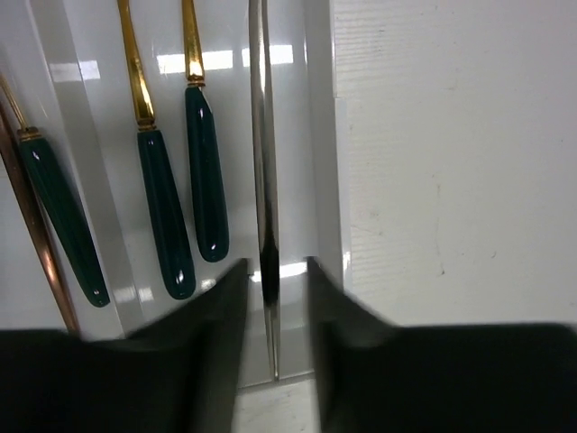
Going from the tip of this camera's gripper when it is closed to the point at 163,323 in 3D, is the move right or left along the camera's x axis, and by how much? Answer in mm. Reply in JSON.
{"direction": "left", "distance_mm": 24}

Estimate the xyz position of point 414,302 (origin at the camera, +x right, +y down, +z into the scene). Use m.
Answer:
(0.081, 0.054, 0.232)

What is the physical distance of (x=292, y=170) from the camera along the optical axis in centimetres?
18.1

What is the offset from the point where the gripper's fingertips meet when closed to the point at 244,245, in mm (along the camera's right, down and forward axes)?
(-19, -5, 39)

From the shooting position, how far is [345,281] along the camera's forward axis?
0.181m

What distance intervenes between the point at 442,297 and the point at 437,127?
0.366 feet

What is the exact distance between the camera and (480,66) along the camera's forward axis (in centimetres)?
19.1

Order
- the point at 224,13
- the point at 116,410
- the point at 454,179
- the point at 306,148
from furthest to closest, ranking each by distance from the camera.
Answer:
the point at 454,179, the point at 306,148, the point at 224,13, the point at 116,410

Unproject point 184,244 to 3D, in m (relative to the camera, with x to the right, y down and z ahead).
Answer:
(-0.051, 0.012, 0.172)

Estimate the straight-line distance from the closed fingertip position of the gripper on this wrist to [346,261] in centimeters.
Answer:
4.8

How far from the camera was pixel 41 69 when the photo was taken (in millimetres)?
144

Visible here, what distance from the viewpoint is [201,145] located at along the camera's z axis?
15.9cm

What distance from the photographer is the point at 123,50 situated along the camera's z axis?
0.484 ft

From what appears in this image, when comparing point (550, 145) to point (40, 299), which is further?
point (550, 145)

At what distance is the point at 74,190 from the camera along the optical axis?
0.159m

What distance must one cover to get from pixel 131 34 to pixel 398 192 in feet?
0.499

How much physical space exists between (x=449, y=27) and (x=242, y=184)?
5.22 inches

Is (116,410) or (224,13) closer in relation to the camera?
(116,410)

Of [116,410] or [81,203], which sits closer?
[116,410]

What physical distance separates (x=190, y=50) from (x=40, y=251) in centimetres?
11.4

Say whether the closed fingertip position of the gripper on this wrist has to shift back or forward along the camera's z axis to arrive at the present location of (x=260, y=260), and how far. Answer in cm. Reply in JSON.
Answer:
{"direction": "forward", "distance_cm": 2.7}

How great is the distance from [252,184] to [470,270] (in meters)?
0.157

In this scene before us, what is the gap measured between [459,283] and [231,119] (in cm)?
18.0

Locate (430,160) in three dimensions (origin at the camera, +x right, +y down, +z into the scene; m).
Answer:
(0.079, -0.033, 0.201)

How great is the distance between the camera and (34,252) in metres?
0.165

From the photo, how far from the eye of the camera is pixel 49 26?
14.0cm

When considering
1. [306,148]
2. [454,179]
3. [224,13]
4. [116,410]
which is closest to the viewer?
[116,410]
